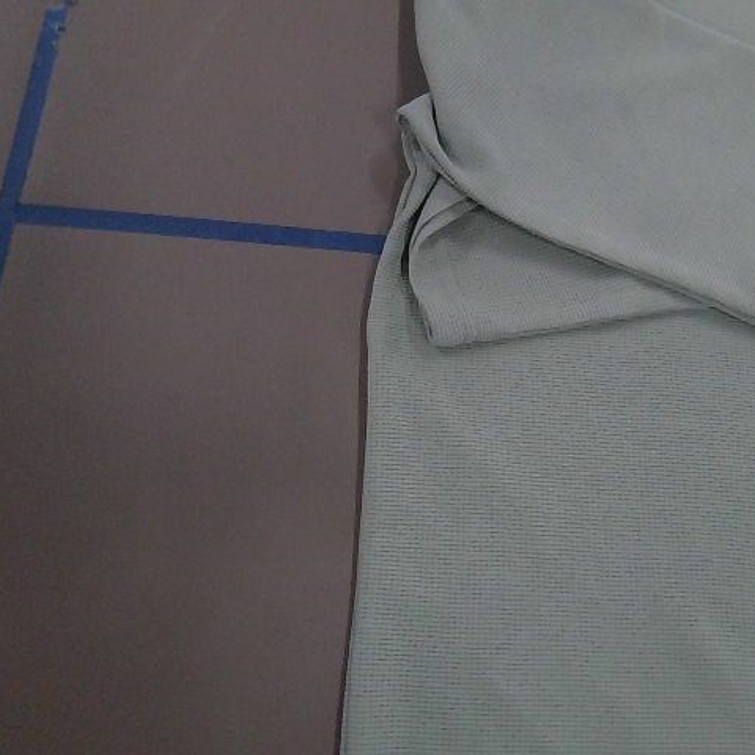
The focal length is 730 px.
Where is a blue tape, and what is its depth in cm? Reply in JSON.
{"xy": [29, 213], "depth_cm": 33.3}
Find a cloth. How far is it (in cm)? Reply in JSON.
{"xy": [669, 522], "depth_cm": 32.7}
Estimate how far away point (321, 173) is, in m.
0.356
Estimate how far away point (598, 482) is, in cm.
32.8
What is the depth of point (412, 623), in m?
0.303
